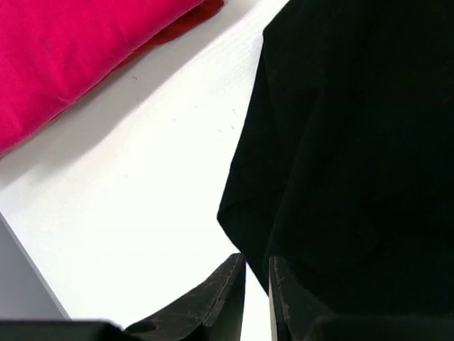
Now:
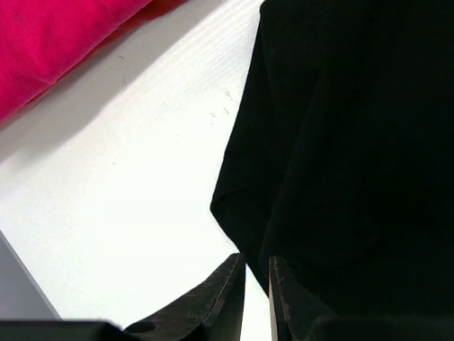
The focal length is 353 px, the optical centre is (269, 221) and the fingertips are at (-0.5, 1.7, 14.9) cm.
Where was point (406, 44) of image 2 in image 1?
[398, 65]
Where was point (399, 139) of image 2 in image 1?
[395, 152]
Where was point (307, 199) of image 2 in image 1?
[308, 208]
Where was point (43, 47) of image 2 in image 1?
[65, 70]
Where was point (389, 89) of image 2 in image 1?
[384, 106]
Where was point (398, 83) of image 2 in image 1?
[392, 100]
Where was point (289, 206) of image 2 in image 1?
[291, 215]
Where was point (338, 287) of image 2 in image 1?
[338, 292]
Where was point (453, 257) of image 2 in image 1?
[448, 262]
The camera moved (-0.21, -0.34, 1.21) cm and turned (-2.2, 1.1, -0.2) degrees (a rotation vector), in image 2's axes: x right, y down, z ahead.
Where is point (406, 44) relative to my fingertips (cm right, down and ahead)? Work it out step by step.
In image 1: (398, 65)
Lens distortion: small
With the camera's turn undone = (398, 65) rotated by (2.2, -1.1, 0.2) degrees = (393, 50)
Shift in x = 393 - 406 = -13 px
Pixels from centre = 393 - 269 = 124 px
Depth = (focal length · move right - pixels from centre · move ahead) / shift = (353 · (-0.21) - 124 · 1.21) / (-13) = (-74.13 - 150.04) / (-13) = -224.17 / (-13) = 17.2 cm
Right of the camera = (x - centre x) · depth / focal length = (406 - 269) · 17.2 / 353 = 6.7 cm
Down from the camera = (y - centre y) · depth / focal length = (44 - 221) · 17.2 / 353 = -8.6 cm
Offset = (right, down, depth) - fingertips = (6.7, -8.6, 17.2) - (-0.5, 1.7, 14.9) = (7.2, -10.3, 2.3) cm
Between the fingers? no
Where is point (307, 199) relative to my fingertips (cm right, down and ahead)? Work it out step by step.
In image 1: (308, 208)
Lens distortion: small
With the camera's turn undone = (308, 208) rotated by (2.2, -1.1, 0.2) degrees = (301, 195)
Shift in x = 301 - 307 = -6 px, too small to triangulate
Estimated depth ≈ 20.6 cm
Right of the camera = (x - centre x) · depth / focal length = (307 - 269) · 20.6 / 353 = 2.2 cm
Down from the camera = (y - centre y) · depth / focal length = (199 - 221) · 20.6 / 353 = -1.3 cm
Offset = (right, down, depth) - fingertips = (2.2, -1.3, 20.6) - (-0.5, 1.7, 14.9) = (2.7, -3.0, 5.7) cm
Between the fingers? no
